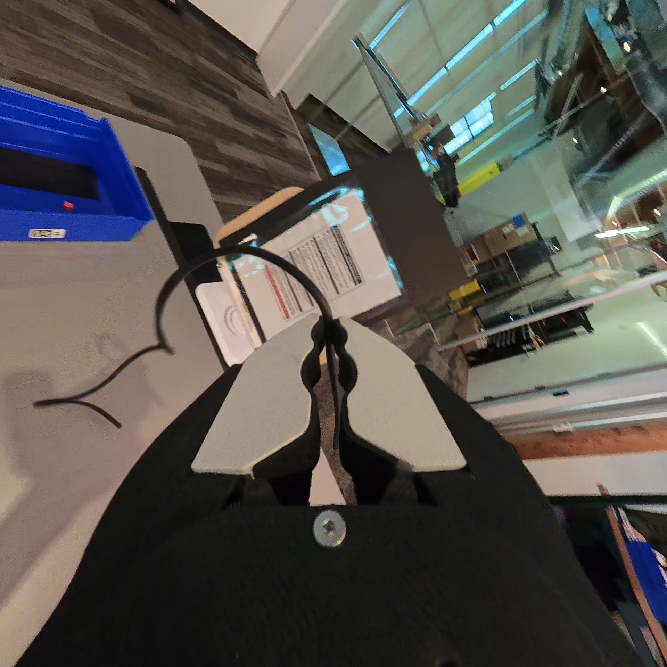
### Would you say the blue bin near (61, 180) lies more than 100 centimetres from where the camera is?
no

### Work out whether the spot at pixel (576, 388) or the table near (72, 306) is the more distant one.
The spot at pixel (576, 388) lies farther out.

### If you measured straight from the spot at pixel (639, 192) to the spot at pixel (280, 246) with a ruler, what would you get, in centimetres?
It's about 559.3 centimetres.

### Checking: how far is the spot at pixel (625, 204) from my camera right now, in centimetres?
Approximately 415.7 centimetres.

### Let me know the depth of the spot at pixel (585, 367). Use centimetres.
Somewhere near 346.7 centimetres.

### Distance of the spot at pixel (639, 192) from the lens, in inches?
148.7 inches.

